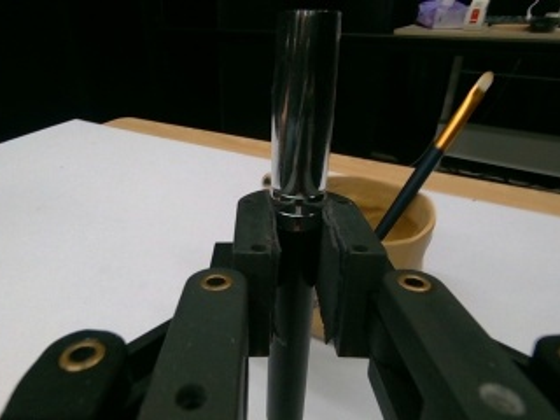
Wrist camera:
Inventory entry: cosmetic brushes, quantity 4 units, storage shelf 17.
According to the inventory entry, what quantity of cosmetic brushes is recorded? 4 units
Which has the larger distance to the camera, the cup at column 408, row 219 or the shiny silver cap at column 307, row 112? the cup
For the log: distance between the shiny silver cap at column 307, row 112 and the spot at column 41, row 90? 56.4 inches
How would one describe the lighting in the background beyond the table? Mostly very dark
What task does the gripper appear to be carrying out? Holding a black-and-silver cylindrical object
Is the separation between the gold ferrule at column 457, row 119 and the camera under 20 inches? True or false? true
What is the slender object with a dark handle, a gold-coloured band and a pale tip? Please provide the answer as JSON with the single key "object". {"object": "brush"}
